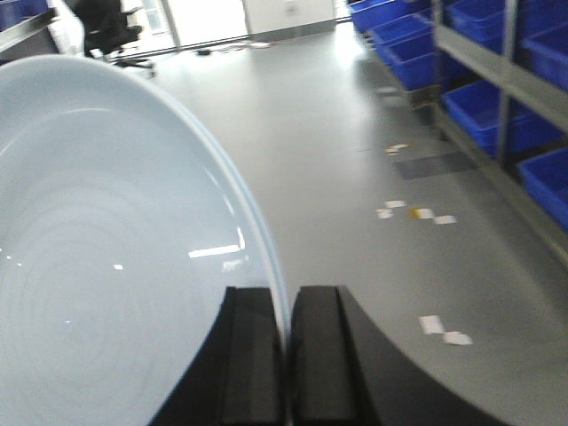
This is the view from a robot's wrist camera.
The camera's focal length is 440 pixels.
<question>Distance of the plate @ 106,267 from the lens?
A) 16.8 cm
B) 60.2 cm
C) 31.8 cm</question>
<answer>A</answer>
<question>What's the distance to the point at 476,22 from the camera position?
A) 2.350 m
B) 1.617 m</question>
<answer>B</answer>
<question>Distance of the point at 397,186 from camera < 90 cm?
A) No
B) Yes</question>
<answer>A</answer>
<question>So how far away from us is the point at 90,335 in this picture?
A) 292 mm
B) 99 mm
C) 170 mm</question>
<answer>C</answer>
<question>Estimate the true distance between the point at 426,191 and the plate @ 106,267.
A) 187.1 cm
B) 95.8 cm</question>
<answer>A</answer>
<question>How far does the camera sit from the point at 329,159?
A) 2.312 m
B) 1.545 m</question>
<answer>A</answer>
